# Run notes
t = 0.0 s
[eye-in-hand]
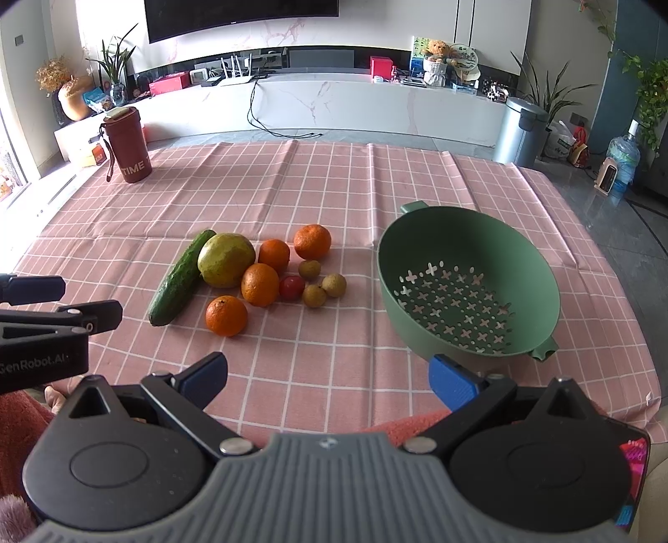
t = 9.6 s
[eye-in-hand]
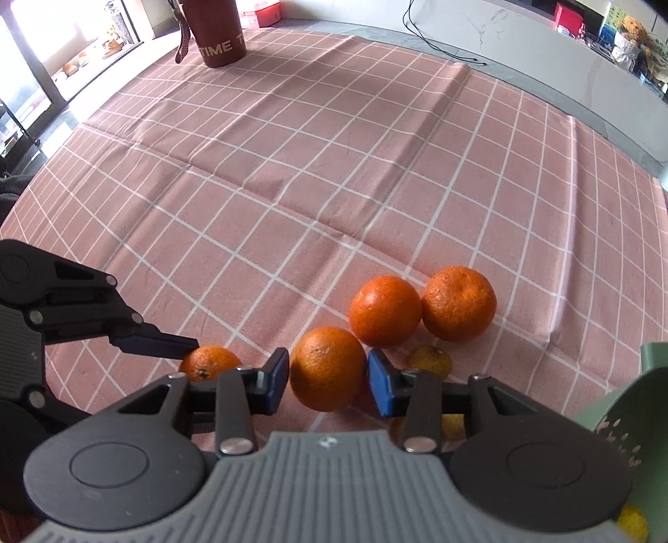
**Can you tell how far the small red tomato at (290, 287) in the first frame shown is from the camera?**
Approximately 0.335 metres

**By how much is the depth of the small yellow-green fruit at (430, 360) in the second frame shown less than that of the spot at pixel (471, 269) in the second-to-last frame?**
0.200 metres

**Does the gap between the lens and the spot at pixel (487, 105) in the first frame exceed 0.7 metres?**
Yes

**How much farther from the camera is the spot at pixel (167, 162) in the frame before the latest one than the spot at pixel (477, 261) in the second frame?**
0.387 metres

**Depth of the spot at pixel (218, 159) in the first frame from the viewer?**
Approximately 0.585 metres

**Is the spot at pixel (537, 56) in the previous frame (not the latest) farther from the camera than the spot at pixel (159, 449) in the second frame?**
Yes

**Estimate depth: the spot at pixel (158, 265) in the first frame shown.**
Approximately 0.384 metres

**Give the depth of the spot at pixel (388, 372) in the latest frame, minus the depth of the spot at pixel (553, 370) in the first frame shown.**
-0.170 metres

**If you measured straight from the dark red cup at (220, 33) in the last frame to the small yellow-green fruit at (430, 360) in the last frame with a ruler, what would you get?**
Approximately 0.467 metres

